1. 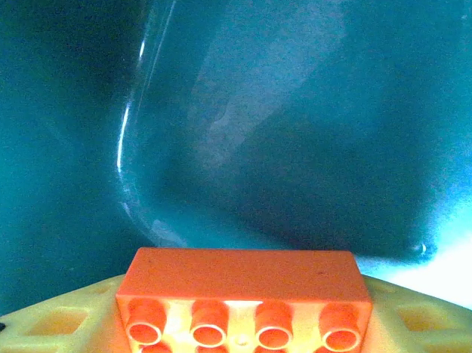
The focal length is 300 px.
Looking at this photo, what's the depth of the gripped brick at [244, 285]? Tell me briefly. 0.076 m from the camera.
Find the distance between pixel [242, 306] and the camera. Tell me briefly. I'd say 0.073 m.
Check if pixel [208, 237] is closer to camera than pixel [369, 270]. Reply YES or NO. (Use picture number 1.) NO.
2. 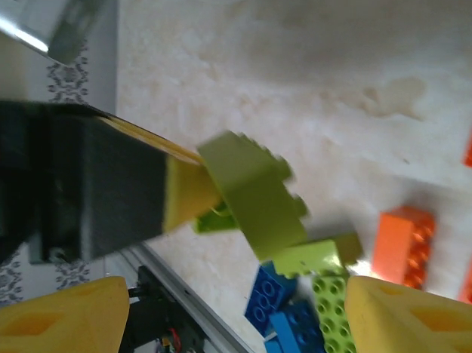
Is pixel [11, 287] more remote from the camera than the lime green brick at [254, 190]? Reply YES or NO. YES.
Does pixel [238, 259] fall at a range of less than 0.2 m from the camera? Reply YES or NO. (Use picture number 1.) YES.
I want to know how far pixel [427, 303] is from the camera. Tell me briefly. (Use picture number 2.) Around 0.072 m.
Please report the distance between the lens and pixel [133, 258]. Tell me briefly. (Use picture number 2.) Close to 0.565 m.
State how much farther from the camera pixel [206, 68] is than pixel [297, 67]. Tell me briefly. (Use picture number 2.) It's 0.096 m deeper.
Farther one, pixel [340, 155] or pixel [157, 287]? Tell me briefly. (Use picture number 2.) Pixel [157, 287].
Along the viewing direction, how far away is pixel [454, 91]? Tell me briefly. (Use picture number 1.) That's 0.073 m.
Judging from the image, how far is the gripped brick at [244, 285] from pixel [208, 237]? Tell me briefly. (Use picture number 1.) It's about 0.051 m.
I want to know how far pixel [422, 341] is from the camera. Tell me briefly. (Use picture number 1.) 0.058 m, roughly.
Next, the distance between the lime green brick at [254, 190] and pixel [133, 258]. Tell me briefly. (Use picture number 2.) Approximately 0.530 m.
